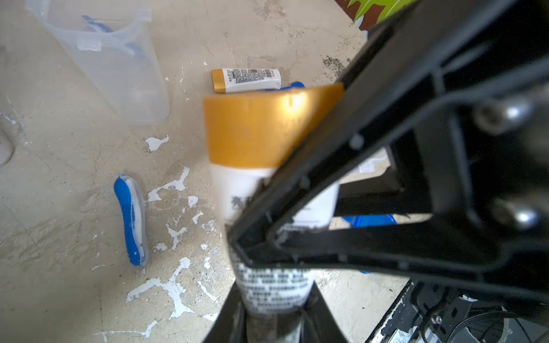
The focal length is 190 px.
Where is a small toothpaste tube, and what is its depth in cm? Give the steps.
Pixel: (231, 80)
Opposite edges: (212, 81), (281, 78)
Size in the image = sqrt((281 - 212)^2 + (81 - 78)^2) = 69 px
Actual size: about 11.7 cm
Distance from the camera = focal length * actual size / size in the image = 190 * 11.7 / 69 = 32.2 cm
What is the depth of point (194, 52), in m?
0.350
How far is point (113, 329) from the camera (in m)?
0.206
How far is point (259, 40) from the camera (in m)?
0.399
